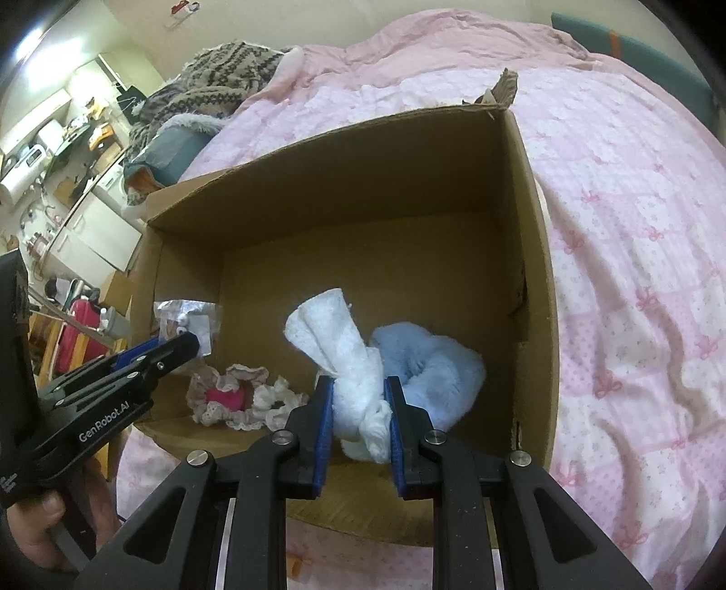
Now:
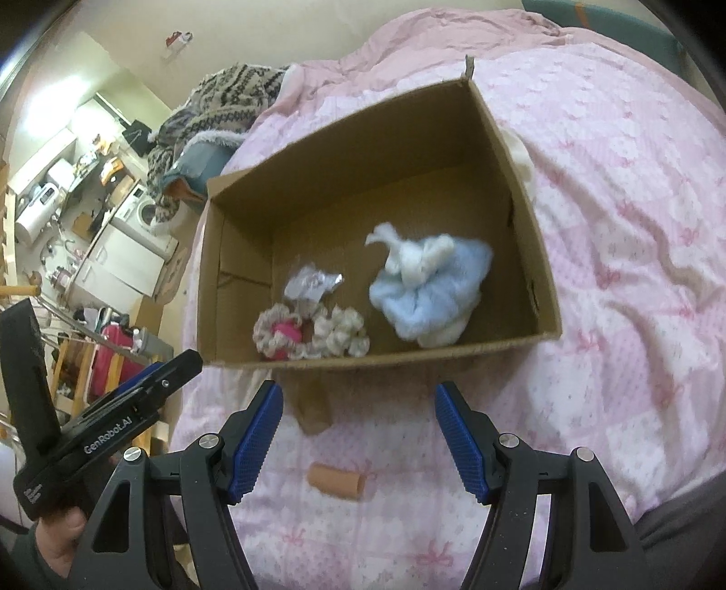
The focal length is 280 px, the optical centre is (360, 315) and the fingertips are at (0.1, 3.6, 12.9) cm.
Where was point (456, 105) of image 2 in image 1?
[481, 139]
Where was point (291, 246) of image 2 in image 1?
[243, 281]
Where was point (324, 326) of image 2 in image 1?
[264, 397]
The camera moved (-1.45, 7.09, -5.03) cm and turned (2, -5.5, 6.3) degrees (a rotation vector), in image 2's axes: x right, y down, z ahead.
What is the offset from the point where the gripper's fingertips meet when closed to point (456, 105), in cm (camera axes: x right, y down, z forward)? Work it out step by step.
Same point in image 1: (481, 139)
Lens distortion: too large to triangulate
Estimated depth ~ 15.8 cm
Right of the camera ~ 7.2 cm
Down from the camera ~ -15.8 cm
Offset = (right, down, depth) - fingertips = (7.2, -15.8, 15.8) - (0.1, 3.6, 12.9) = (7.1, -19.4, 2.9) cm
Between the fingers? no
